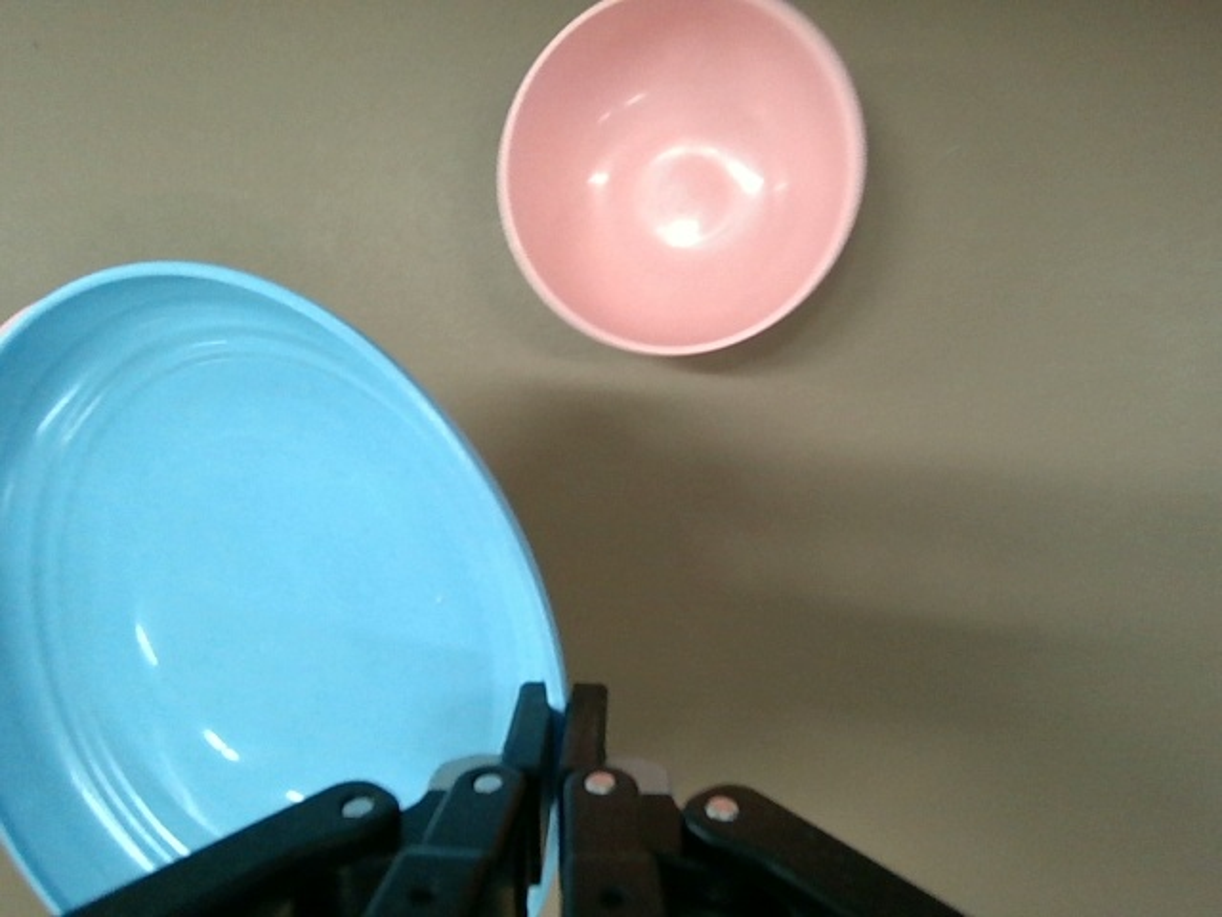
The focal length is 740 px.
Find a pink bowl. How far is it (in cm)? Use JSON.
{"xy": [680, 170], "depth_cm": 31.5}
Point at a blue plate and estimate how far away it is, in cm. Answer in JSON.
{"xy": [273, 593], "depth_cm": 17.3}
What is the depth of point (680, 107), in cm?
30.8
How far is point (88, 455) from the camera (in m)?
0.17
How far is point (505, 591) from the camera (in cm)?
15.7
